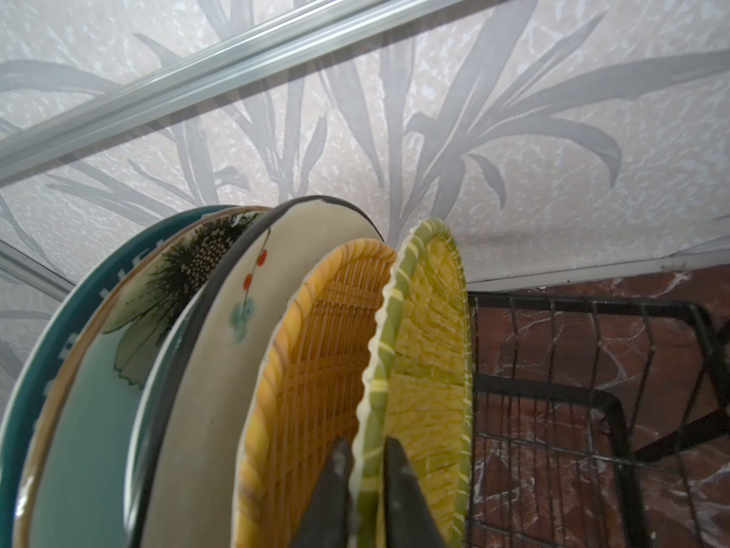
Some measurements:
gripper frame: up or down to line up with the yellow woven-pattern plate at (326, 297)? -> Up
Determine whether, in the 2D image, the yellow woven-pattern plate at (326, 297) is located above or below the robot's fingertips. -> Above
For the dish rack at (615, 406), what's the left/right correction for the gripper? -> Right: 26.2cm
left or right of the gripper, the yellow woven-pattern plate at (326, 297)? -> Left
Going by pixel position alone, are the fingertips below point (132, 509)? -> No
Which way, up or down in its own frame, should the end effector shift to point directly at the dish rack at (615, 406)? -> Down
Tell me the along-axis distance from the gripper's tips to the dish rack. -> 16.1cm
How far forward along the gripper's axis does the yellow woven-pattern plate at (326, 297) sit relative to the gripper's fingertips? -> 4.2cm
